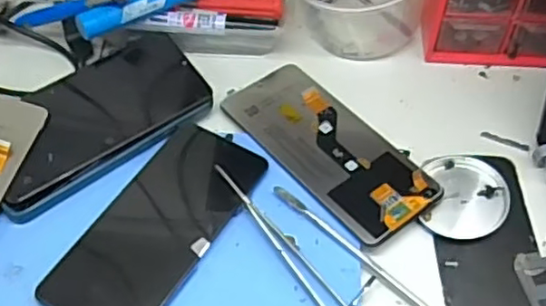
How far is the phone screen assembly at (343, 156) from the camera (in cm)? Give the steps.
Edge pixels: (257, 80), (409, 222)
Real size ~ 14.8 cm
Apparent size = sqrt((409 - 257)**2 + (222 - 80)**2) = 208 px
Focal length ~ 640 px
Distance = focal length * real size / apparent size = 640 * 14.8 / 208 = 45.5 cm
